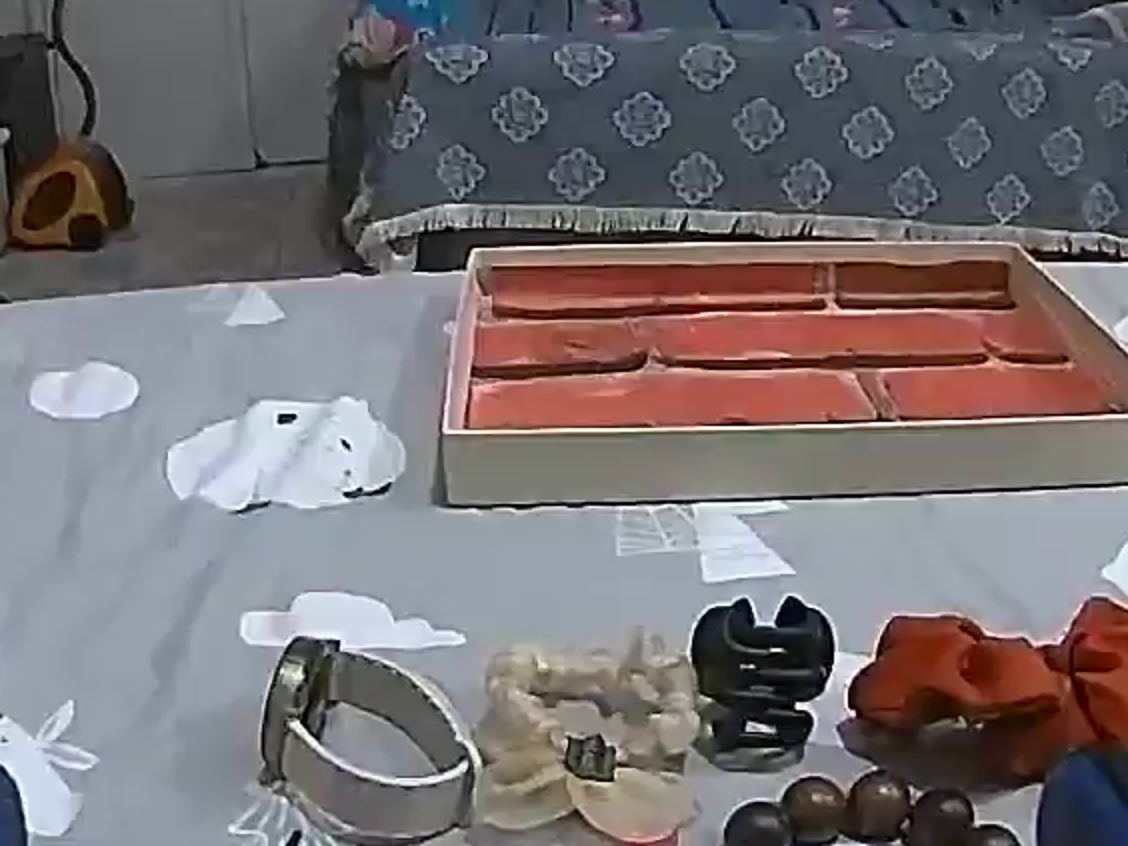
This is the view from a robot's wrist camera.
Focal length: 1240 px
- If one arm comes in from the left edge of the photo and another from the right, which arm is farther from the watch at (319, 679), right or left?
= right
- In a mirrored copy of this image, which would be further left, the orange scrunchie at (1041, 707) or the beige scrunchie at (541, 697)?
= the orange scrunchie
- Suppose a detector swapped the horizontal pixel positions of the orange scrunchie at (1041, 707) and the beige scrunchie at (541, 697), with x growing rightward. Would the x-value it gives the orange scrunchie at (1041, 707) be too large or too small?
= too small
